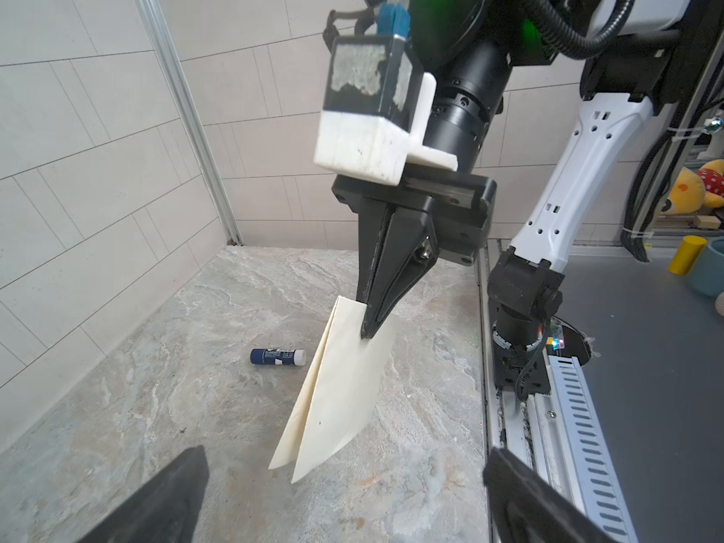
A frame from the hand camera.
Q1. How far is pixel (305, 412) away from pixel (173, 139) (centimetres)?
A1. 83.2

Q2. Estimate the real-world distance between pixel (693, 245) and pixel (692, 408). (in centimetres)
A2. 31.4

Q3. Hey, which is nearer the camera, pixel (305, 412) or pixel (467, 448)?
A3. pixel (305, 412)

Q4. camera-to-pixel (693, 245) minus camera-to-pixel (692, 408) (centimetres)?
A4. 17.1

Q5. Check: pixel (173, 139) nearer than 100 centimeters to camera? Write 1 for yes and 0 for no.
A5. 1

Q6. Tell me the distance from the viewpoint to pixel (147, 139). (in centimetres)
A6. 69.0

